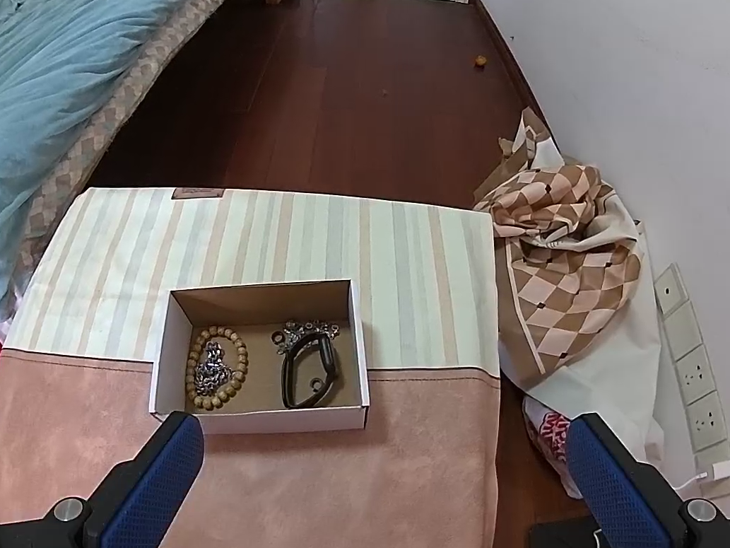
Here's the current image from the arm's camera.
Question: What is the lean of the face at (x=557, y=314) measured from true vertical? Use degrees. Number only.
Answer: 65

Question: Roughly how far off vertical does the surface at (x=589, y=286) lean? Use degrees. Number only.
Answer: 46

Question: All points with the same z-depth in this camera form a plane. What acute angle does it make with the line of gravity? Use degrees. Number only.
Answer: 55

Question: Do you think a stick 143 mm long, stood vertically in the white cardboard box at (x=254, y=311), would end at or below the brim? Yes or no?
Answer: No.

